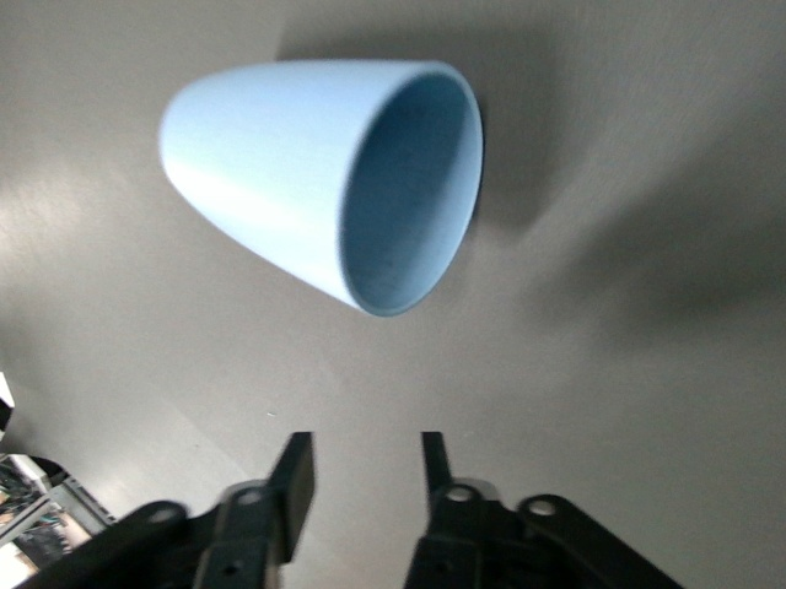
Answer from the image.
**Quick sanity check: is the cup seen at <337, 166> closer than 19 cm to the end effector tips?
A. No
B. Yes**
B

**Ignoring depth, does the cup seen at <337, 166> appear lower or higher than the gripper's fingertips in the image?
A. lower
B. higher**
B

